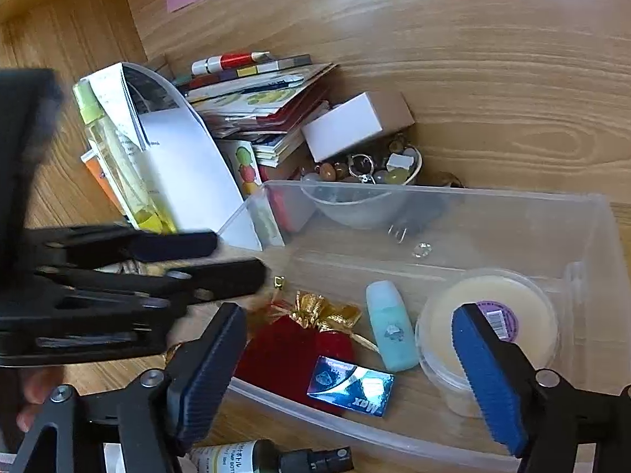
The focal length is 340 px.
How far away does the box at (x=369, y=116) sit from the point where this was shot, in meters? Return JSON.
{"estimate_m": 0.25}

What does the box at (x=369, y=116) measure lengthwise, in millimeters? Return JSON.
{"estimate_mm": 95}

